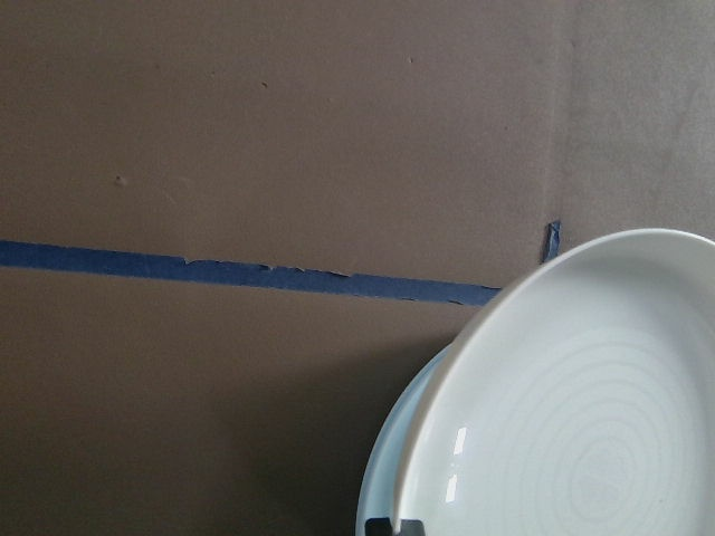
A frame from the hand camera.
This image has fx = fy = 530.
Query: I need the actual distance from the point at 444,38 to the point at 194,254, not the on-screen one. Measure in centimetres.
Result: Approximately 15.0 cm.
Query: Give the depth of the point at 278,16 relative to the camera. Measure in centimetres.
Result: Roughly 22.5 cm from the viewpoint.
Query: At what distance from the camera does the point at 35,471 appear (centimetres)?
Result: 20.0 cm from the camera.
